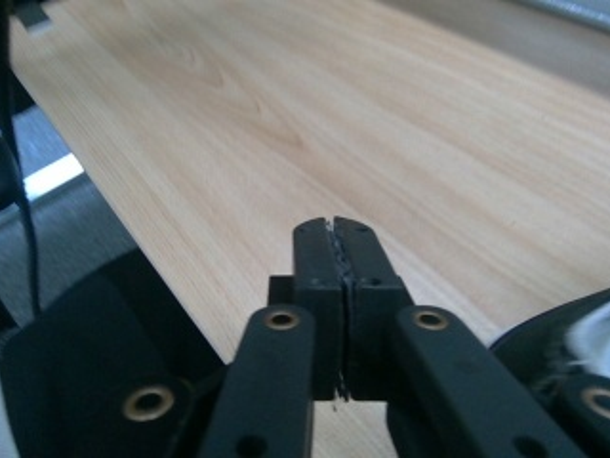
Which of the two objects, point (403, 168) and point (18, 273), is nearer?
point (403, 168)

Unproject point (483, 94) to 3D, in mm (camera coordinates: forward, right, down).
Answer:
(240, 102, -77)

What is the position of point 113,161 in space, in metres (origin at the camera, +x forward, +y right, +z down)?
(0.235, -0.110, -0.039)

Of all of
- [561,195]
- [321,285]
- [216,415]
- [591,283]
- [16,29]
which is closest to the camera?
[216,415]

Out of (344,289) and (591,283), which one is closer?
(344,289)

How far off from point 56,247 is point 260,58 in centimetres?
91.4

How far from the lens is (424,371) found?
61mm

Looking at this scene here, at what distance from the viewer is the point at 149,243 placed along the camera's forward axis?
0.652 ft

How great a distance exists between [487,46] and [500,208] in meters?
0.13

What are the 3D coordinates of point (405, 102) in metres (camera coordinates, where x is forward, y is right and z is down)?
(0.242, 0.058, -0.074)

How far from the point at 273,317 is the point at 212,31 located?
0.29 m

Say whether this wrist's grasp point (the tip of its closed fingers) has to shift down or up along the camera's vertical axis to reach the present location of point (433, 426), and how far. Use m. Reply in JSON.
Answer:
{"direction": "down", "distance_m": 0.020}

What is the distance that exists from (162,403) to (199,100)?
0.771 feet

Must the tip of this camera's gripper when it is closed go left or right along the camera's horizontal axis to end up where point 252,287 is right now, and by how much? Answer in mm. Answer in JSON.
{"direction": "left", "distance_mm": 29}

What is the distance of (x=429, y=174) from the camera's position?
0.21m

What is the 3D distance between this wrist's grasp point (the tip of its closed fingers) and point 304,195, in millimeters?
98

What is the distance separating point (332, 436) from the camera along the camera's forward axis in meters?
0.14

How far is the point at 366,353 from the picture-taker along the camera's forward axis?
0.262ft

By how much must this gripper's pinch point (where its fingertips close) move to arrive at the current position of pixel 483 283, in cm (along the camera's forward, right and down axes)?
(6.0, 6.8, 1.6)

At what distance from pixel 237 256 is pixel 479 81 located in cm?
17.8

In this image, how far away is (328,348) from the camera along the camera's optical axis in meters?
0.08

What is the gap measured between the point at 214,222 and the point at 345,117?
9.8 centimetres

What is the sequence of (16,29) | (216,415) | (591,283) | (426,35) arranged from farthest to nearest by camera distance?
(16,29) → (426,35) → (591,283) → (216,415)

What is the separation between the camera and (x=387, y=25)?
291 millimetres

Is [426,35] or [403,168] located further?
[426,35]

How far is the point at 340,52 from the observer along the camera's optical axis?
0.28 meters

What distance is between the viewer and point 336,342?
79 mm
